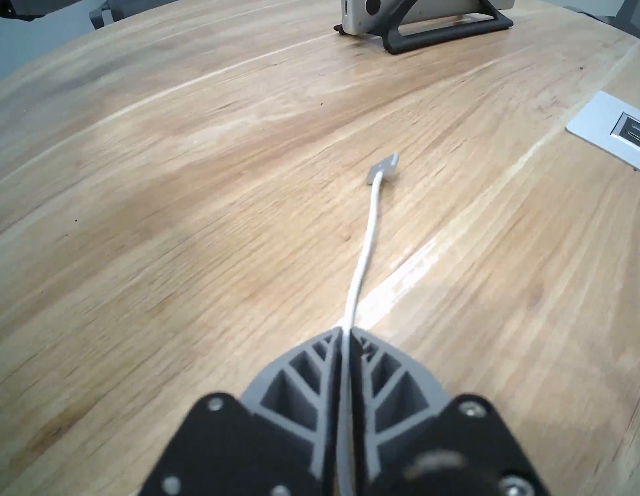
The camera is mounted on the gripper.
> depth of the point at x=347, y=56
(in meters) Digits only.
0.297
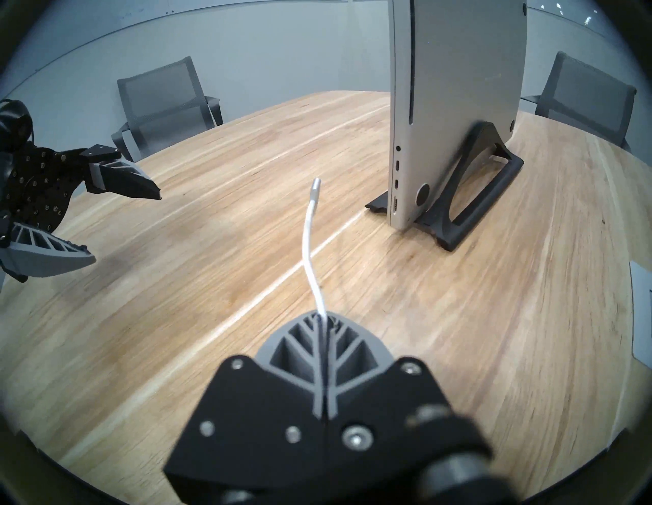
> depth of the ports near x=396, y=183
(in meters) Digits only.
0.183
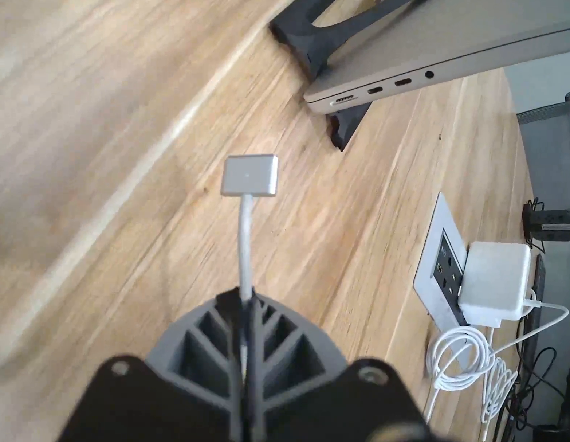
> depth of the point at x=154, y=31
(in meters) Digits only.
0.148
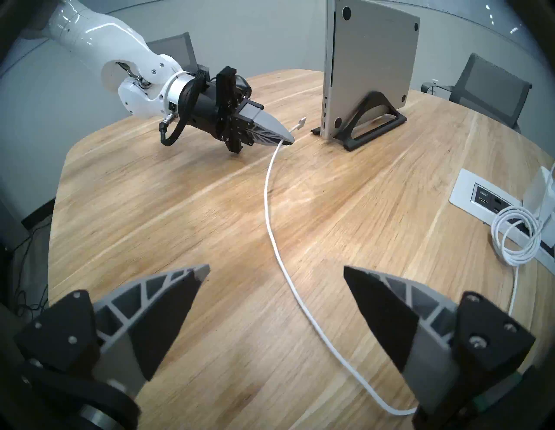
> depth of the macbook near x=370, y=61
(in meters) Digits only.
0.325
